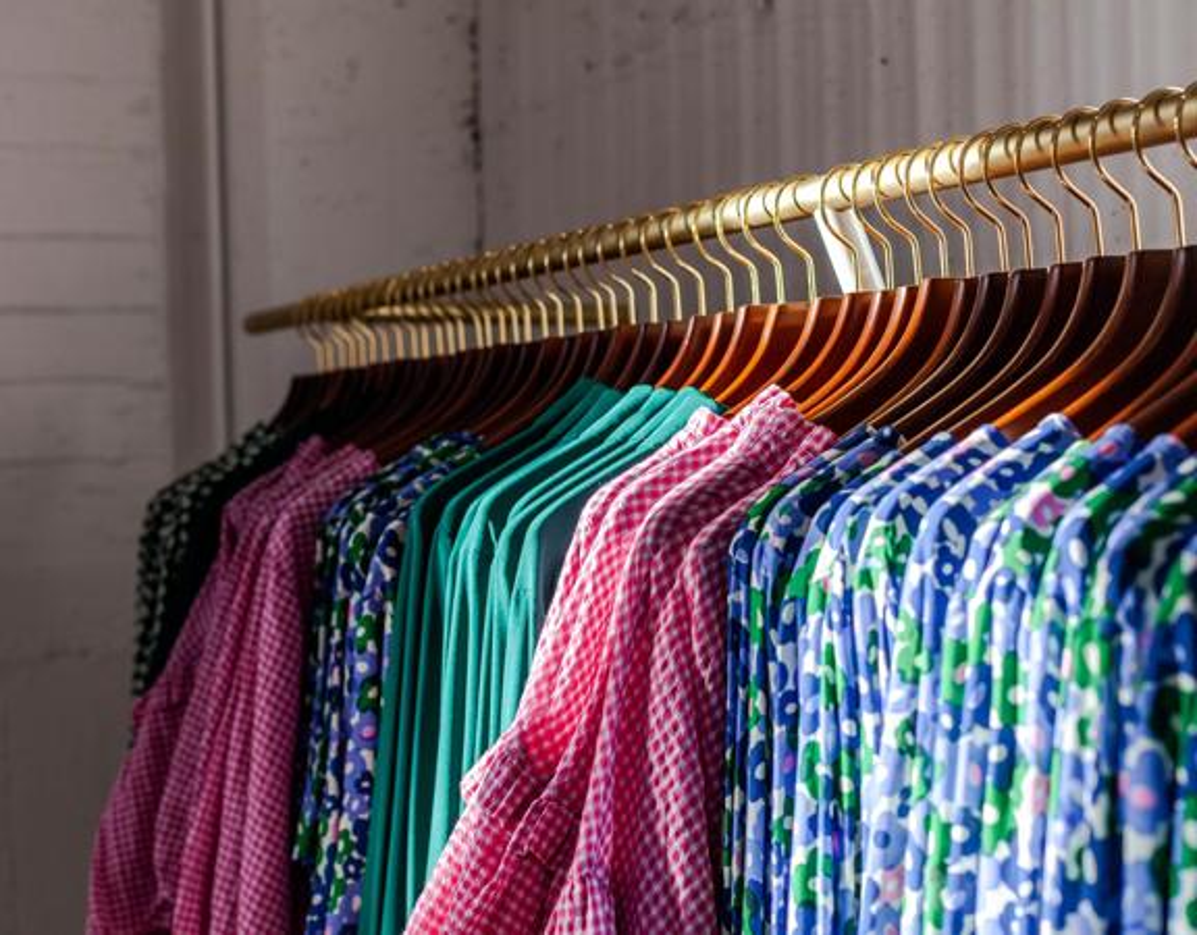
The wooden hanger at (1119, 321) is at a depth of 133.7 cm.
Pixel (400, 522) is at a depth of 183.0 cm.
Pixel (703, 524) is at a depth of 145.7 cm.
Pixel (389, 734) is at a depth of 183.5 cm.
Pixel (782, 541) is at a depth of 137.2 cm.
